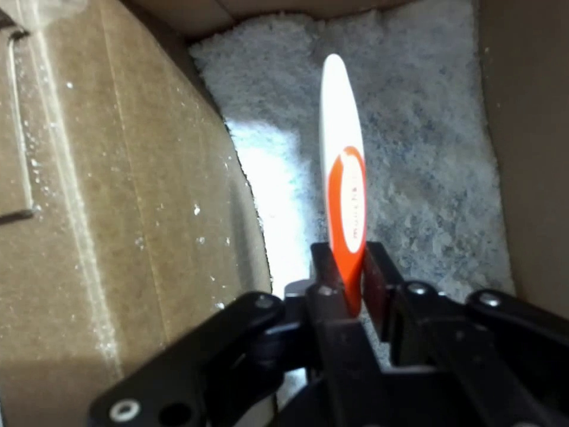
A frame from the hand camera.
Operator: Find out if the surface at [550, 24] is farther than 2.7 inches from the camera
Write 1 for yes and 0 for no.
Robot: 1
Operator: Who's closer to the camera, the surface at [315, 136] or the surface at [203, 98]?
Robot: Pretty sure it's the surface at [203, 98].
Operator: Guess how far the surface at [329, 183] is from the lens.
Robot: Somewhere near 6.0 inches.
